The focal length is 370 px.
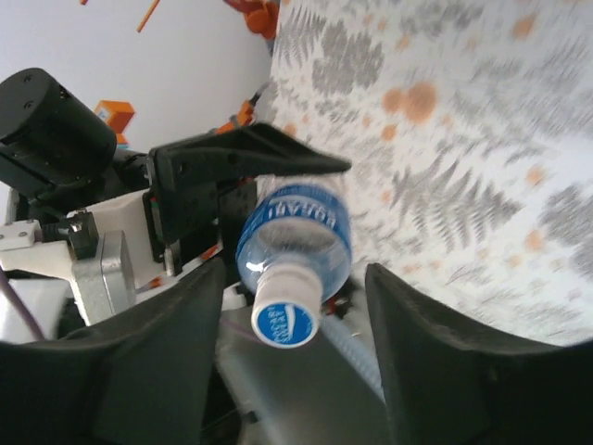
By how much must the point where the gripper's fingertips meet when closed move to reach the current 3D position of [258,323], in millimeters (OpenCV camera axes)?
(-15, 25, 9)

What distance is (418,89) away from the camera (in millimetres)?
419

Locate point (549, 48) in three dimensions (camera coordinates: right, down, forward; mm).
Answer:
(213, -146, 305)

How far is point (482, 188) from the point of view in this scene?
0.366 meters

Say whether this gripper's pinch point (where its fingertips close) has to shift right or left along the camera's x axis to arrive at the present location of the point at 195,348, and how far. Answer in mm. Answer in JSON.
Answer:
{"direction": "left", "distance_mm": 29}

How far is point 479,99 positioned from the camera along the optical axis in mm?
360

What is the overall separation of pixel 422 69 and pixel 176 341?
1.366 feet

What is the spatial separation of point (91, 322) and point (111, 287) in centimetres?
2.3

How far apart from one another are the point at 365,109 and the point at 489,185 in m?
0.203

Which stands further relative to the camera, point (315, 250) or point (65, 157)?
point (65, 157)

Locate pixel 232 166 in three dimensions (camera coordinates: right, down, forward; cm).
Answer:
(-4.0, -3.3, 22.3)

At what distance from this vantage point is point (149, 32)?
617 mm

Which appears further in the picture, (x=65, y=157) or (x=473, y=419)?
(x=65, y=157)

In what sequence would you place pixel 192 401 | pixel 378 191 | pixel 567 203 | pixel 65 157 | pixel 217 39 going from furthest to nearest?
pixel 217 39 > pixel 378 191 > pixel 567 203 > pixel 65 157 > pixel 192 401

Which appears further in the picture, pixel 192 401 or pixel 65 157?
pixel 65 157

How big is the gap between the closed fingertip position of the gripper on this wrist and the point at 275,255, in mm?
34

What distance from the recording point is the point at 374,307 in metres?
0.127

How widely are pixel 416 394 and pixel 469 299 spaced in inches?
13.53

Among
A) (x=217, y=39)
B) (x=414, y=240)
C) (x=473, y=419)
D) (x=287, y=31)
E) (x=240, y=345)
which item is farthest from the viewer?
(x=240, y=345)

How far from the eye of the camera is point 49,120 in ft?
0.716

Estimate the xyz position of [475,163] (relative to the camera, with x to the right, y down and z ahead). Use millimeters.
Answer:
(181, -58, 369)

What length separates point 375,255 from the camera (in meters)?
0.501

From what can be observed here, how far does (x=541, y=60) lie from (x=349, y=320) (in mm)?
404

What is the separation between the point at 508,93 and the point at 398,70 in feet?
0.466

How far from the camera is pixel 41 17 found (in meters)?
0.533

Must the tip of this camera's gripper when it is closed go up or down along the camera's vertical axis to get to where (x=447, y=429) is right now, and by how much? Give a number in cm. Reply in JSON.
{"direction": "down", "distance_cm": 2.2}

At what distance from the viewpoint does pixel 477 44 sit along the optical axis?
1.169 ft
